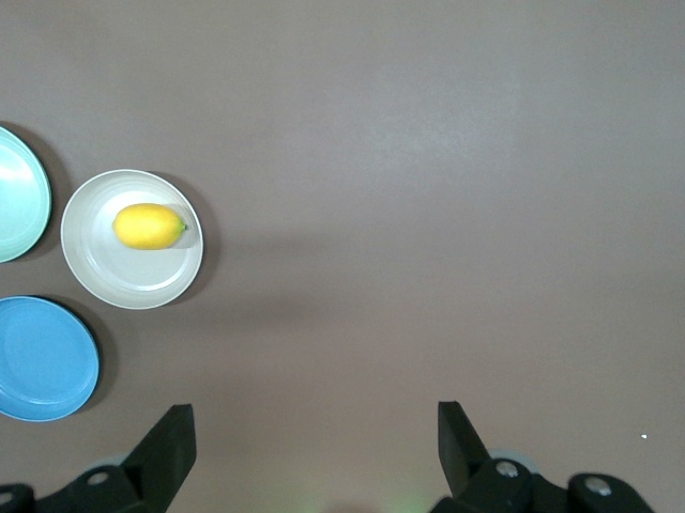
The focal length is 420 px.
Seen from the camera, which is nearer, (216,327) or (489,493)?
(489,493)

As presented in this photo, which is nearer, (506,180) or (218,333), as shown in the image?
(506,180)

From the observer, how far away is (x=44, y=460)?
671 mm

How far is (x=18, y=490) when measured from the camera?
99 mm

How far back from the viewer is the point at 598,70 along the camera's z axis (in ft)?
1.82

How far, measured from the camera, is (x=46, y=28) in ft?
1.81

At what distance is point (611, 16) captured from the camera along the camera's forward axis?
543 mm

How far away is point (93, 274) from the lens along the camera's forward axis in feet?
1.97

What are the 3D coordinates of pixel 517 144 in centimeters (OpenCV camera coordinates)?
(24.0, -15.8, 57.4)

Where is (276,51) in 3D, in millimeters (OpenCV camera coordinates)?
(-92, -279, 555)

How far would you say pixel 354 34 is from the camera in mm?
550

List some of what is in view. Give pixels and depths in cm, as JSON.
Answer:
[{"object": "yellow lemon", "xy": [150, 227], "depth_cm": 53.0}, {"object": "blue plate", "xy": [43, 358], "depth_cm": 62.9}, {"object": "beige-pink plate", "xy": [134, 280], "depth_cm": 60.9}]

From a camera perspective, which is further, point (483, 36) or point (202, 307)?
point (202, 307)

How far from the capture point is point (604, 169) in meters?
0.58

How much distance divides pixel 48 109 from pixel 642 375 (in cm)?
95.9

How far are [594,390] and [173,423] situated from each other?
692 mm

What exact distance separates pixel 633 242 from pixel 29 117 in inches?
34.59

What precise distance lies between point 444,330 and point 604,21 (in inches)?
18.61
